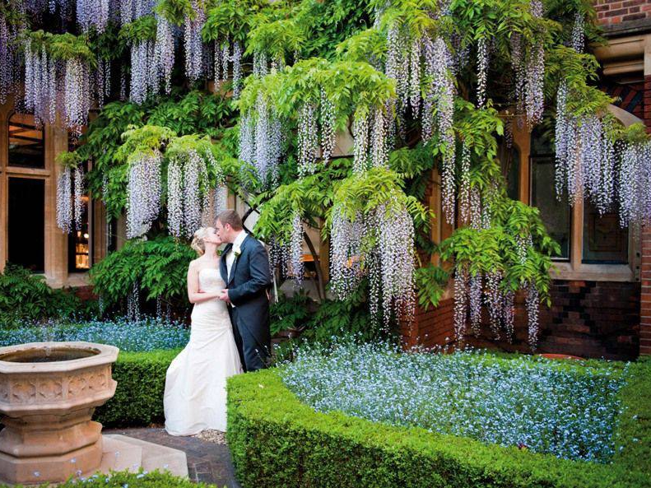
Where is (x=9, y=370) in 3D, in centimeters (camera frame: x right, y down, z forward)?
(-208, 84, 365)

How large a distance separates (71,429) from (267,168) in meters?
3.51

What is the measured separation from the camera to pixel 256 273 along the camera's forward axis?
16.6 feet

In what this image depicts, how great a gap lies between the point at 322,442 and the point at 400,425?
0.54m

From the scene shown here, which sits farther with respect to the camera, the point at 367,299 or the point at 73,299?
the point at 73,299

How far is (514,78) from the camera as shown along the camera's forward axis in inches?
247

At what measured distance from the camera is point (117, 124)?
8.20m

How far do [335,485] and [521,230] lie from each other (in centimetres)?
311

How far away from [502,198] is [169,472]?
13.2ft

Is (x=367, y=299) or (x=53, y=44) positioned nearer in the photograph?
(x=367, y=299)

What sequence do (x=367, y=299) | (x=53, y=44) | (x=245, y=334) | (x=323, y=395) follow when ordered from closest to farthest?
(x=323, y=395), (x=245, y=334), (x=367, y=299), (x=53, y=44)

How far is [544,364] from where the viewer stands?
5.19 m

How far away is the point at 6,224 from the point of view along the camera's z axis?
7984 millimetres

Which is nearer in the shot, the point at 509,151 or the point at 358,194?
the point at 358,194

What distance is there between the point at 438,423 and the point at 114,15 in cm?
765

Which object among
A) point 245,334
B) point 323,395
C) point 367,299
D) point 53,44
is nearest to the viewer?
point 323,395

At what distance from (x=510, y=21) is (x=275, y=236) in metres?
3.17

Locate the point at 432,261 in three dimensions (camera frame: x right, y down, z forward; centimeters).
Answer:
(137, 22, 726)

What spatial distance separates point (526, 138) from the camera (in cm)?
736

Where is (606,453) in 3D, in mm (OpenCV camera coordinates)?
(1702, 1269, 3459)

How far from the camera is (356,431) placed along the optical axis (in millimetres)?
3370

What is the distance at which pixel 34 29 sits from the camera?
8234mm

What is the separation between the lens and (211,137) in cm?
787
